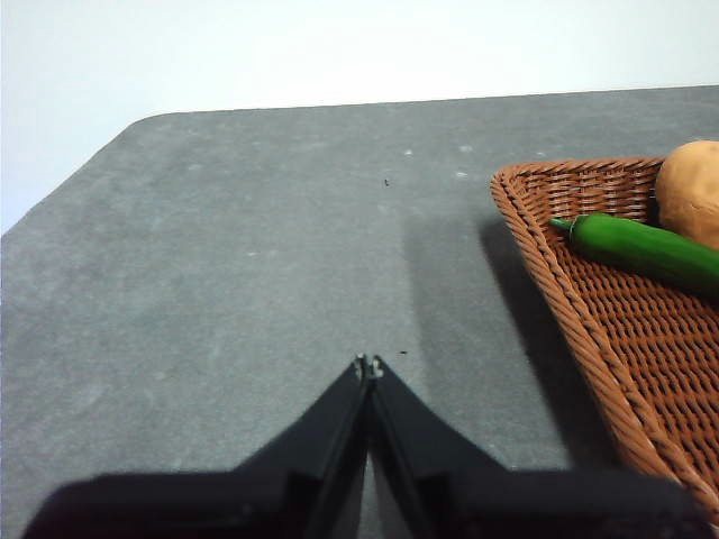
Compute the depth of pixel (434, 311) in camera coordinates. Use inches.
About 13.3 in

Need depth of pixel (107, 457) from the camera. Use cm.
About 25.4 cm

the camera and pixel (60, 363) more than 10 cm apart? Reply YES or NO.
YES

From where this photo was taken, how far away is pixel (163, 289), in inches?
About 14.7 in

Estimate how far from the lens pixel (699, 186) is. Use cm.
About 32.3 cm

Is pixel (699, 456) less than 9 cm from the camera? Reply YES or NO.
NO

